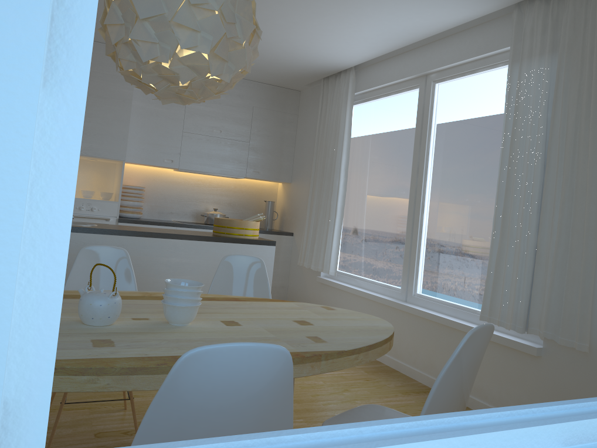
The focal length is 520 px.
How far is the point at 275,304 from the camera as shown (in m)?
2.62

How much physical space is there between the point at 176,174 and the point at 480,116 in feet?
12.0

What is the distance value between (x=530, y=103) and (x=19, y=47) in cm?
338

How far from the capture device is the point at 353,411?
6.56ft

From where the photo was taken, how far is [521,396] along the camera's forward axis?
3.23 metres

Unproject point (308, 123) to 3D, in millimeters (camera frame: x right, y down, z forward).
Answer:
(122, -1194, 6098)

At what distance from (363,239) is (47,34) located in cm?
479

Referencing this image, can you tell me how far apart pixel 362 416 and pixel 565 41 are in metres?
2.48

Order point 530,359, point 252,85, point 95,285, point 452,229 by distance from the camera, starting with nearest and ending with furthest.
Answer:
point 95,285, point 530,359, point 452,229, point 252,85

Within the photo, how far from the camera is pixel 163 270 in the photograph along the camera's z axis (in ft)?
12.4

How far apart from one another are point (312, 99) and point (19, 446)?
594 centimetres

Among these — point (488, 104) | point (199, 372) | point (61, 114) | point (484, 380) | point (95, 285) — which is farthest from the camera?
point (488, 104)

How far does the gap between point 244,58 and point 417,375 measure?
2.97 metres

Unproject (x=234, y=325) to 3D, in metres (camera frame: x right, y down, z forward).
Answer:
(-0.25, 0.40, 2.08)

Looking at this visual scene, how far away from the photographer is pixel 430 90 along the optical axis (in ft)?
14.0

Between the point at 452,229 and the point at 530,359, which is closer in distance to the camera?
the point at 530,359

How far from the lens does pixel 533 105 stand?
3.16 metres

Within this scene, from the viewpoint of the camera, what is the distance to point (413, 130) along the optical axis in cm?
448

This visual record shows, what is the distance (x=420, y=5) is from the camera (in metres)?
3.50

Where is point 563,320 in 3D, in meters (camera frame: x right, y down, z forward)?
(1.47, 0.53, 2.91)

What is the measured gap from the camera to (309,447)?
477 mm

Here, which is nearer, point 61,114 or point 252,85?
point 61,114

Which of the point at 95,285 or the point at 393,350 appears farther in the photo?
the point at 393,350
